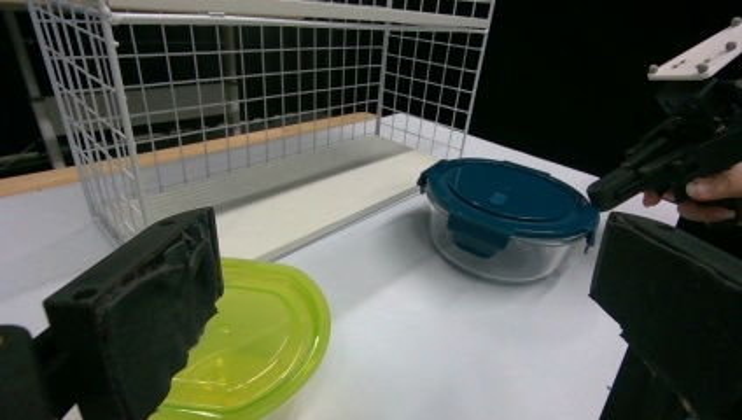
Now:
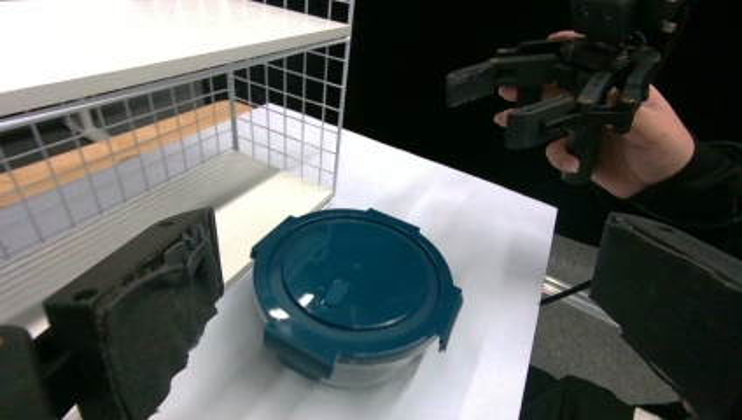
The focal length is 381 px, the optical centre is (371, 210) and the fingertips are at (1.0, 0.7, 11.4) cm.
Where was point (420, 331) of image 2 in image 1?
[568, 224]
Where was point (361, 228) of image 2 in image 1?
[503, 170]
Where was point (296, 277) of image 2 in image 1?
[461, 188]
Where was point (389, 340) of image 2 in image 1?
[548, 228]
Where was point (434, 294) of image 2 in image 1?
[576, 209]
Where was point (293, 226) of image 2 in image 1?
[448, 162]
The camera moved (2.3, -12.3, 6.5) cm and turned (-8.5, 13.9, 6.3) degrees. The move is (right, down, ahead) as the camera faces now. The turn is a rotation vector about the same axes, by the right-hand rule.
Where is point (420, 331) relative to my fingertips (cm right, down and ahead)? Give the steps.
Match in image 1: (568, 224)
Lens distortion: small
With the camera's turn undone = (568, 224) rotated by (8.5, -13.9, -6.3) degrees = (461, 153)
Parallax in y = 153 - 331 = -178 px
Pixels from centre = 153 - 210 = -57 px
Depth = (focal length * move down - pixels from centre * move ahead) / parallax = (381 * (-12.3) - (-57) * 6.5) / (-178) = (-4686.3 - (-370.5)) / (-178) = -4315.8 / (-178) = 24.2 cm
Right of the camera = (x - centre x) * depth / focal length = (420 - 371) * 24.2 / 381 = 3.1 cm
Down from the camera = (y - centre y) * depth / focal length = (331 - 210) * 24.2 / 381 = 7.7 cm
Offset = (right, down, depth) - fingertips = (3.1, 7.7, 24.2) - (1.0, 0.7, 11.4) = (2.1, 7.0, 12.8) cm
Is that point where the fingertips would close? no
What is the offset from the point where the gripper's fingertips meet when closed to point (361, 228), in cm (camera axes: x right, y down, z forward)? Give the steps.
Match in image 1: (503, 170)
Lens distortion: small
With the camera's turn undone = (503, 170) rotated by (8.5, -13.9, -6.3) degrees = (400, 106)
Parallax in y = 106 - 228 = -122 px
Pixels from centre = 106 - 210 = -104 px
Depth = (focal length * move down - pixels from centre * move ahead) / parallax = (381 * (-12.3) - (-104) * 6.5) / (-122) = (-4686.3 - (-676)) / (-122) = -4010.3 / (-122) = 32.9 cm
Right of the camera = (x - centre x) * depth / focal length = (361 - 371) * 32.9 / 381 = -0.9 cm
Down from the camera = (y - centre y) * depth / focal length = (228 - 210) * 32.9 / 381 = 1.6 cm
Offset = (right, down, depth) - fingertips = (-0.9, 1.6, 32.9) - (1.0, 0.7, 11.4) = (-1.9, 0.9, 21.5) cm
Is that point where the fingertips would close? no
